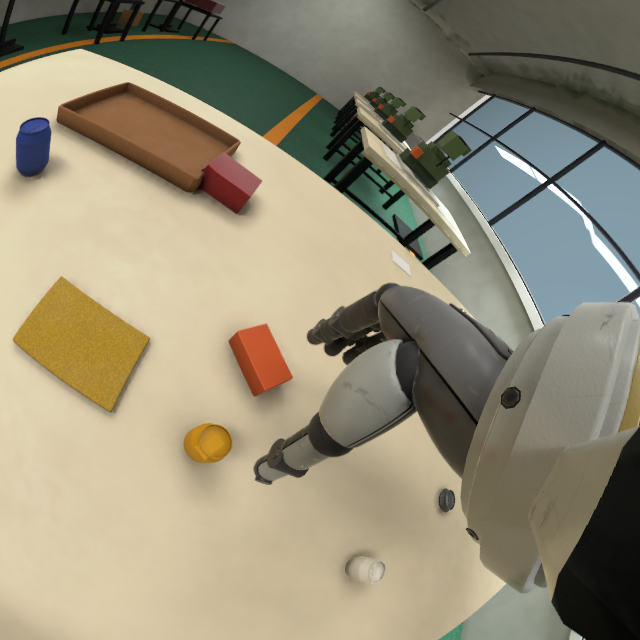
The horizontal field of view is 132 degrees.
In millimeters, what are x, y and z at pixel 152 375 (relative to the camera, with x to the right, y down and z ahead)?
(-171, 57, 244)

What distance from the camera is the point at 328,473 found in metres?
0.32

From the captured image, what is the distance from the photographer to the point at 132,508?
0.17m

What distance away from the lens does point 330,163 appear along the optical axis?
3189 millimetres

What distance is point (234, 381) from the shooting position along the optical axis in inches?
11.99

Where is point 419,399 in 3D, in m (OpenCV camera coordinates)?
(0.025, 0.020, 0.066)

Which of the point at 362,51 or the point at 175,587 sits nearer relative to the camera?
the point at 175,587

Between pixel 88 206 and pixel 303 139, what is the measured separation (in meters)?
3.57

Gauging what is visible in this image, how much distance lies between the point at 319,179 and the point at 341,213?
135mm

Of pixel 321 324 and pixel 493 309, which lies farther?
pixel 493 309

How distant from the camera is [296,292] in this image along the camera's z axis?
44.3 centimetres

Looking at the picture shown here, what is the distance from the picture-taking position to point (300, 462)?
0.320ft

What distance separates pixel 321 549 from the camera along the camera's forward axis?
25.7 centimetres

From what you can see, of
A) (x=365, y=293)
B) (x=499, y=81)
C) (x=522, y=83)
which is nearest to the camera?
(x=365, y=293)

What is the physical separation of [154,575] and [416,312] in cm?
30.2

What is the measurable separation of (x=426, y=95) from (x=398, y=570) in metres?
8.98

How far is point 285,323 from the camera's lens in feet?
1.30

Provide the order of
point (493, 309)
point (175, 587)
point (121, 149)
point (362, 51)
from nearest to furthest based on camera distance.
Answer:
point (175, 587)
point (121, 149)
point (493, 309)
point (362, 51)

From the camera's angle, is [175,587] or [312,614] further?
[312,614]

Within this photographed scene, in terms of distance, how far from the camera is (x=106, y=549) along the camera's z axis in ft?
0.43

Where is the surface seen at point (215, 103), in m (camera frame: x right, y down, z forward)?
(-1.114, -2.308, 2.184)

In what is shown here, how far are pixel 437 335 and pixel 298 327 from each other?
0.35m

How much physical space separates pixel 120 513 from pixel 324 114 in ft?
21.22
